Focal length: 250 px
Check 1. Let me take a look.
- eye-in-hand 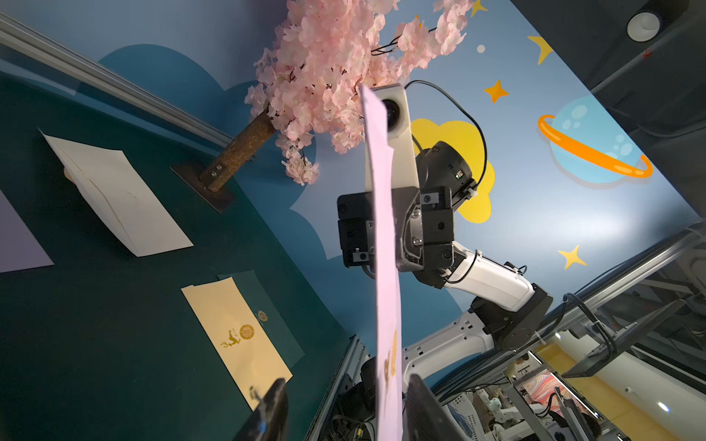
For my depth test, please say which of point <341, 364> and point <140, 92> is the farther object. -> point <341, 364>
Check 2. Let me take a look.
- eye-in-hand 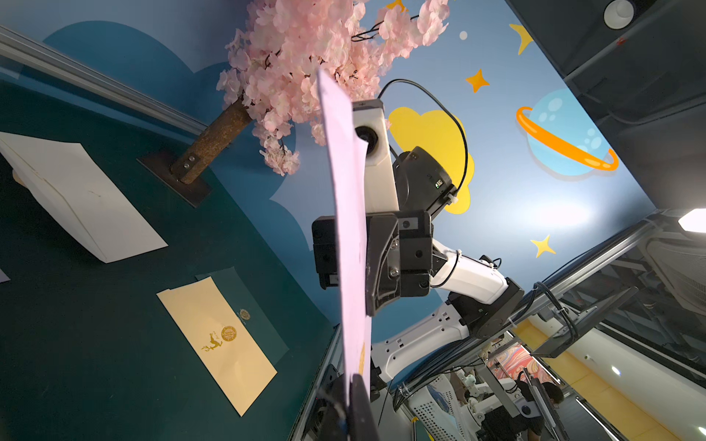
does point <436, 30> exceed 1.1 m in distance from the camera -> no
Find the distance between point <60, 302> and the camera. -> 0.275 m
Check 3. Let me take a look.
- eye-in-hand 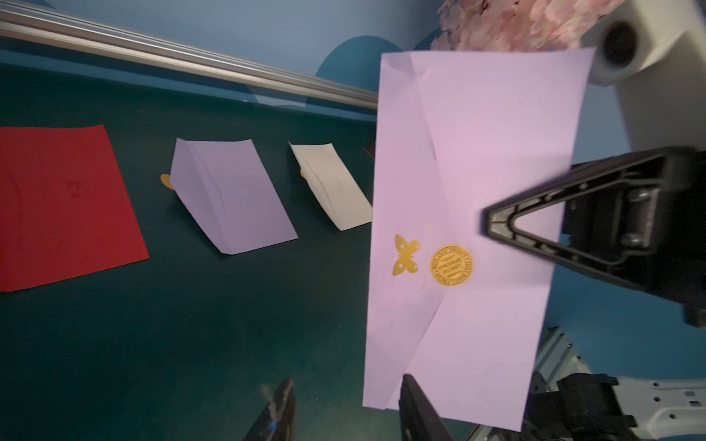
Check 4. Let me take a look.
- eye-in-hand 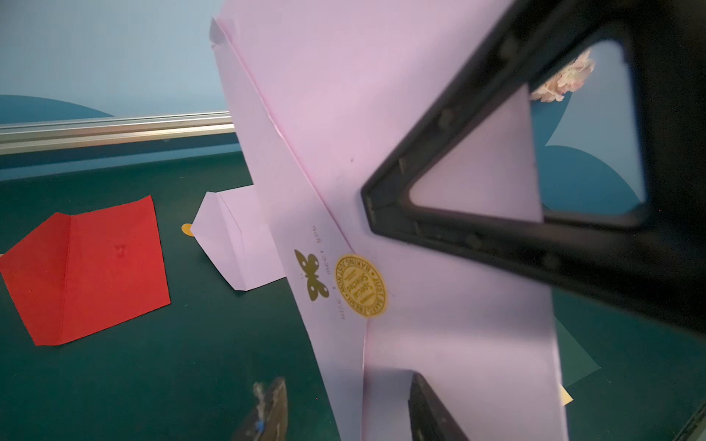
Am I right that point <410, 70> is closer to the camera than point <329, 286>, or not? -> yes
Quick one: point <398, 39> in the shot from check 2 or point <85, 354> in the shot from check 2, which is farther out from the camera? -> point <398, 39> in the shot from check 2
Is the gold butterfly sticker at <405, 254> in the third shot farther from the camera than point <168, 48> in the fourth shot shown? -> no
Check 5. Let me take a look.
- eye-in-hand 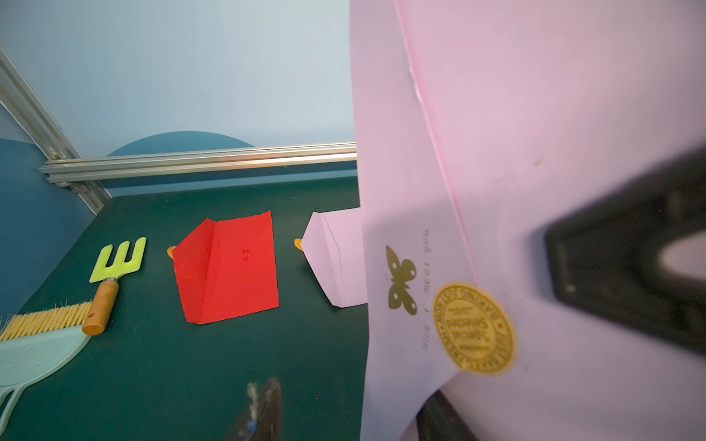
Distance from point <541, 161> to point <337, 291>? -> 0.340 m
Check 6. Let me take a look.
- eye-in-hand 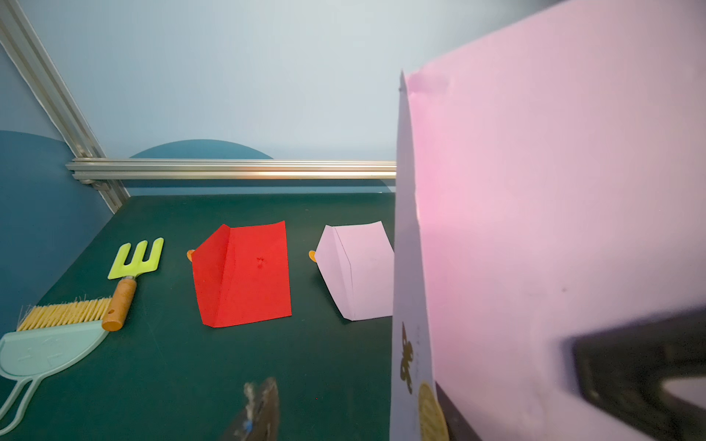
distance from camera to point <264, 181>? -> 0.573 m
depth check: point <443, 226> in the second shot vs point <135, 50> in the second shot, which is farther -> point <443, 226> in the second shot
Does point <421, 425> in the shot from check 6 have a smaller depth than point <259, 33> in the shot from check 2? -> yes
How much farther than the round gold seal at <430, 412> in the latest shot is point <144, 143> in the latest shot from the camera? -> 0.433 m
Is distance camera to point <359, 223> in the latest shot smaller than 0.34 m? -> no
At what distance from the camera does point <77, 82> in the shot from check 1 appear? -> 0.420 m
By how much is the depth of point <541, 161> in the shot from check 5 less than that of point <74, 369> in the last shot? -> 0.254 m
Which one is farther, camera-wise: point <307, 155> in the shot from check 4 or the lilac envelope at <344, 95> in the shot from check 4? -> point <307, 155> in the shot from check 4
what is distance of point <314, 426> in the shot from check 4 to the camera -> 0.257 m
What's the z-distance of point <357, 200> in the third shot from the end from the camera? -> 0.084 m
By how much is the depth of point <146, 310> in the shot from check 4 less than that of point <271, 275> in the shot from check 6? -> 0.114 m
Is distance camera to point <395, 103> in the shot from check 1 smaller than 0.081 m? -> no
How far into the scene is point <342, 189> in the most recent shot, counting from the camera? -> 0.611 m
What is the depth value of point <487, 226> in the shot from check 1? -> 0.728 m
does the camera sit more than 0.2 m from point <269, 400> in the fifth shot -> no
